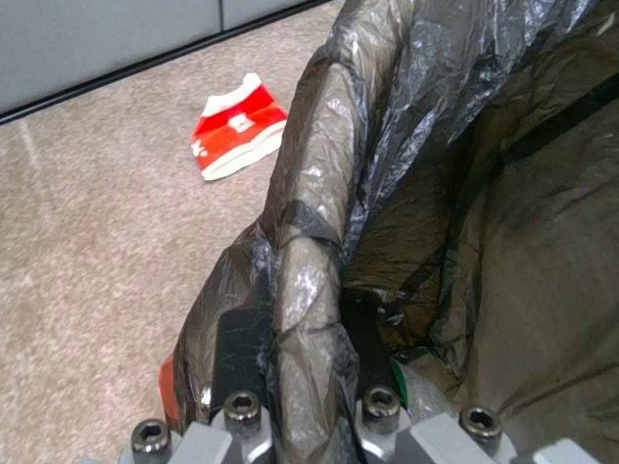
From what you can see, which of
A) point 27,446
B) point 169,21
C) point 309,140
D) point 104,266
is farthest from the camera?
point 169,21

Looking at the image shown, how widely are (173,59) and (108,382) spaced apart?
516mm

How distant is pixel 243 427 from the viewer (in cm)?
9.8

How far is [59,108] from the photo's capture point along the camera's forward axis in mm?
772

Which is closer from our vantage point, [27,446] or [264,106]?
[27,446]

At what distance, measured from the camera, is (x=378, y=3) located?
136 mm

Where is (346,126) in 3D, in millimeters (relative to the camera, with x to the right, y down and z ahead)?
(9, -20, 123)

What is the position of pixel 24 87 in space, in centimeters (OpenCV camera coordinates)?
(-47.4, -18.2, 75.5)

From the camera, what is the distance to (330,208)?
117mm

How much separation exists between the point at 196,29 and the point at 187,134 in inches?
8.61

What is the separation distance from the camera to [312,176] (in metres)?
0.118

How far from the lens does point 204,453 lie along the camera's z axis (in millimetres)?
84

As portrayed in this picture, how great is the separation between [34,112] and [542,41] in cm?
81.4

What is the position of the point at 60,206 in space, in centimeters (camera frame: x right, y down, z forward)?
(-35.4, -2.8, 64.8)

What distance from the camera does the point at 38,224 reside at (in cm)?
62.6

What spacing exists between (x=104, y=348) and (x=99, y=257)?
4.35 inches

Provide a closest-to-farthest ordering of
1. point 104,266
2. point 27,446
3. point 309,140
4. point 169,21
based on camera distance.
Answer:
1. point 309,140
2. point 27,446
3. point 104,266
4. point 169,21

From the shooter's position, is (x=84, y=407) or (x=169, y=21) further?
(x=169, y=21)

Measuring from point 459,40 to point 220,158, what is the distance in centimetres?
58.3

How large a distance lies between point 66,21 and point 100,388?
1.578 feet

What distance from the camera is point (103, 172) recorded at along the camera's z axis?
693mm

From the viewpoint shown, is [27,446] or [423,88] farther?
[27,446]

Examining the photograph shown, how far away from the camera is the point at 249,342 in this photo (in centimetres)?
11.7
